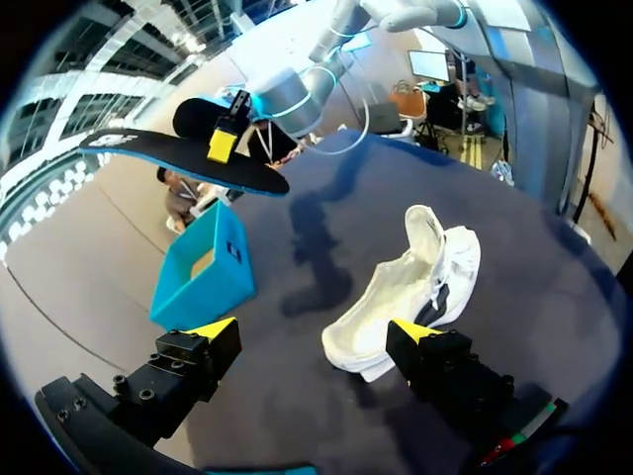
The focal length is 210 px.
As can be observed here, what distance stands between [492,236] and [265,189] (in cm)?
38.8

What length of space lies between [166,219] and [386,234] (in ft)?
8.349

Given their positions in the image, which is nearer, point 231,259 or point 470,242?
point 470,242

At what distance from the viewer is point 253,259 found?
58.6cm

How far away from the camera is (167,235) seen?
2.067m

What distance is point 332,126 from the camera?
1.935m

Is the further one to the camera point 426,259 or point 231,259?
point 231,259

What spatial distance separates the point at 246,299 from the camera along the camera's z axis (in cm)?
49.1

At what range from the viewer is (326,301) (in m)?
0.384

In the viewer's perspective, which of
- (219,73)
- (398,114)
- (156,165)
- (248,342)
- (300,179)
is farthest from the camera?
(156,165)

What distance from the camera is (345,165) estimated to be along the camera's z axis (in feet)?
2.277

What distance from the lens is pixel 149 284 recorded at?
1615 mm

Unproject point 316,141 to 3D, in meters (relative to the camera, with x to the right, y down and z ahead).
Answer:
(0.023, -0.876, 1.664)

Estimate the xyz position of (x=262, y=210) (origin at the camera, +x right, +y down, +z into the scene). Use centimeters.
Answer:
(-19.5, -12.1, 76.6)

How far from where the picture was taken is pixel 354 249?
1.427ft

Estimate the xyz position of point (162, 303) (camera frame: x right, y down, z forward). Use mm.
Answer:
(-458, 184, 492)

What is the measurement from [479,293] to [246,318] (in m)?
0.474

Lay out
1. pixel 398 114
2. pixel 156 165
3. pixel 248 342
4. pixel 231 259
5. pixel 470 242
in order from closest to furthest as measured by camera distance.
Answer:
pixel 470 242
pixel 248 342
pixel 231 259
pixel 398 114
pixel 156 165

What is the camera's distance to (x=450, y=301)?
225 mm

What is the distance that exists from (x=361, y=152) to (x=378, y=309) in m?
0.619

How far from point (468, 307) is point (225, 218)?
0.662m

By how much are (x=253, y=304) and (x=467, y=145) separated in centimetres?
237.5

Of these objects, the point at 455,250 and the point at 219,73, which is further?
the point at 219,73
